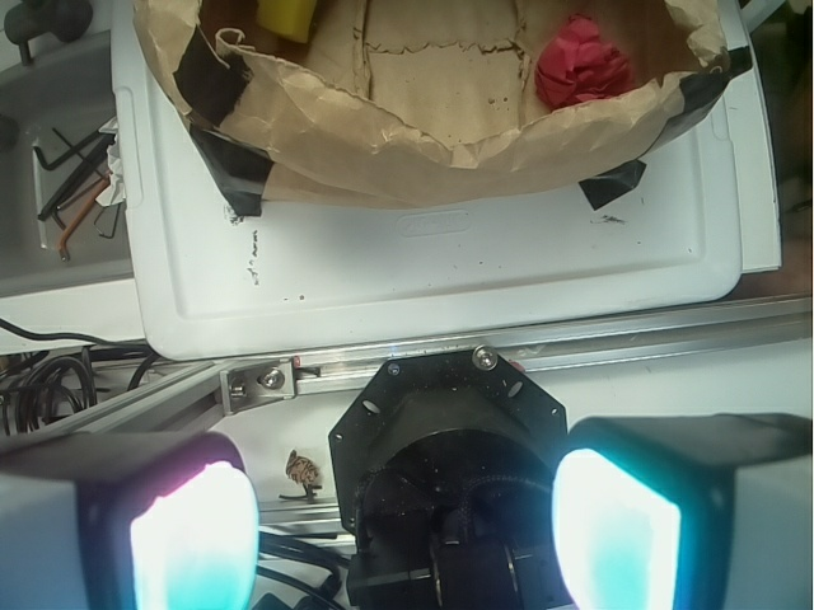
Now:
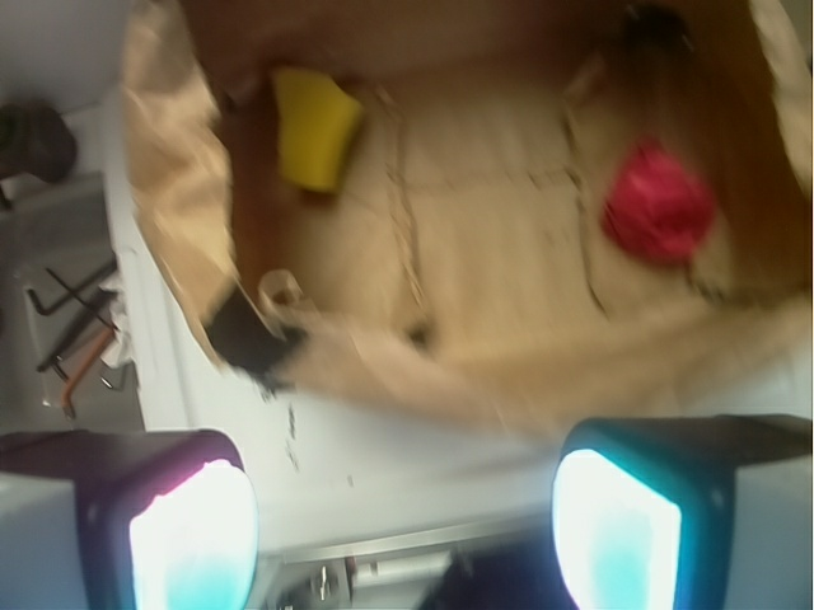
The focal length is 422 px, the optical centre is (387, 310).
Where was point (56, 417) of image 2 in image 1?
[53, 259]
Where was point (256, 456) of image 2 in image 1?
[222, 273]
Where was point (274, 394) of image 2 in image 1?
[241, 218]
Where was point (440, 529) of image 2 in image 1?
[373, 340]
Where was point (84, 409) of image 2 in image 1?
[78, 252]
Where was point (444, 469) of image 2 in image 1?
[380, 289]
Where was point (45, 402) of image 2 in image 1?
[43, 245]
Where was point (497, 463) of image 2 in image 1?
[425, 287]
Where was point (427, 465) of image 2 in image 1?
[366, 285]
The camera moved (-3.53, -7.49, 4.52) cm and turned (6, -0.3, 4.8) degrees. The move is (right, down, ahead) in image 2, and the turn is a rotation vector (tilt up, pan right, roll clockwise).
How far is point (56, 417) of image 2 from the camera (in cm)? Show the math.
Same point in image 1: (53, 259)
Lens distortion: too large to triangulate
Estimated depth ≈ 34.9 cm
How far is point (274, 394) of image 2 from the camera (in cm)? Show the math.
Same point in image 1: (241, 218)
Lens distortion: small
With the camera's turn undone = (241, 218) rotated by (-6, 0.3, -4.8) degrees = (240, 276)
Parallax in y = 276 - 394 = -118 px
Pixels from centre = 276 - 310 = -34 px
Depth = (focal length × move down - pixels from centre × move ahead) / parallax = (422 × (-7.49) - (-34) × 4.52) / (-118) = (-3160.78 - (-153.68)) / (-118) = -3007.1 / (-118) = 25.5 cm
